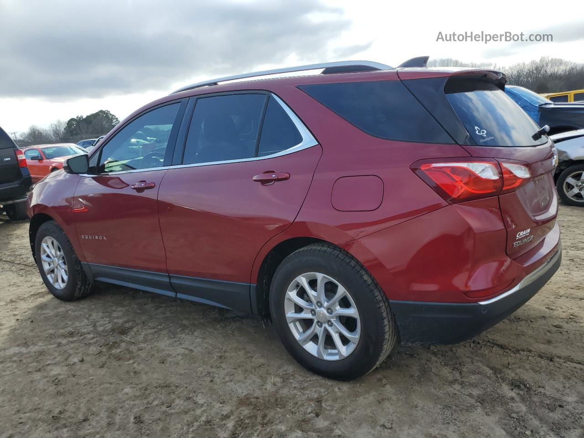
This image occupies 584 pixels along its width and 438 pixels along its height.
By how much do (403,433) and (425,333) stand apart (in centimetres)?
49

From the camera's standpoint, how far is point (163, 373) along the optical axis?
295 cm

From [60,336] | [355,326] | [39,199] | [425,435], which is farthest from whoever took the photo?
[39,199]

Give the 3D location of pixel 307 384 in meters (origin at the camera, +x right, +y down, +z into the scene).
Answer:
(0.09, 0.97, 2.73)

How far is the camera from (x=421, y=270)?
2.29 meters

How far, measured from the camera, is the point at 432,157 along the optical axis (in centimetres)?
228

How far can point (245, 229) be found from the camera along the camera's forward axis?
2.87m

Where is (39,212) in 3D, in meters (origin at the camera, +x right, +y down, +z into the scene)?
(-2.41, -0.06, 4.46)

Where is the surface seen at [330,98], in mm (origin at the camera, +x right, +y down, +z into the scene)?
(224, -698, 2709)

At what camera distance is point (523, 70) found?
6544 cm

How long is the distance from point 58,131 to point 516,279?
52.6 m

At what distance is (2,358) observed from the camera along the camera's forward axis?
3.31 metres

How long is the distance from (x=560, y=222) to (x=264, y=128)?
16.2 feet

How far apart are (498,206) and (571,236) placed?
4017 mm

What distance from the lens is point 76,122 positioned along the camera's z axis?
171 ft

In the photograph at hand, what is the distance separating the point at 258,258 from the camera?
2873 millimetres

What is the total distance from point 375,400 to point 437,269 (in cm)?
82

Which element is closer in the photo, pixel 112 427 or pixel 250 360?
pixel 112 427

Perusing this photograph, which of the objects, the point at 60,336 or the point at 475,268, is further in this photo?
the point at 60,336

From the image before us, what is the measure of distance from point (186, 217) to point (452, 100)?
183 cm

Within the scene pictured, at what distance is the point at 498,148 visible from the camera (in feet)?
7.70

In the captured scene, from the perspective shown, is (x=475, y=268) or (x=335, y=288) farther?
(x=335, y=288)

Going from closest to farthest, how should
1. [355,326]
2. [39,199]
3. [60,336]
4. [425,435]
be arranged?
[425,435]
[355,326]
[60,336]
[39,199]
